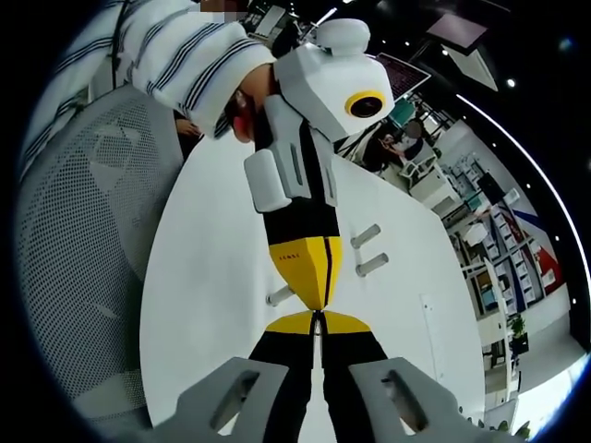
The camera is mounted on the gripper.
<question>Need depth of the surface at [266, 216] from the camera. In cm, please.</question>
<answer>Somewhere near 10.4 centimetres.</answer>
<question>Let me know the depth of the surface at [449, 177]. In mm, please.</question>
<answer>Estimated at 3230 millimetres.</answer>
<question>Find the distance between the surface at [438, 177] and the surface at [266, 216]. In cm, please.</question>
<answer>Best guess: 354.5 centimetres.</answer>
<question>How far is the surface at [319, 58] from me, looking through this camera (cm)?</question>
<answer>Roughly 8.2 centimetres from the viewpoint.</answer>
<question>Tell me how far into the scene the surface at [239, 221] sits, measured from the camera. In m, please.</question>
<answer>It's roughly 0.282 metres from the lens.</answer>
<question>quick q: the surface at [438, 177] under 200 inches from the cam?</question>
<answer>yes</answer>
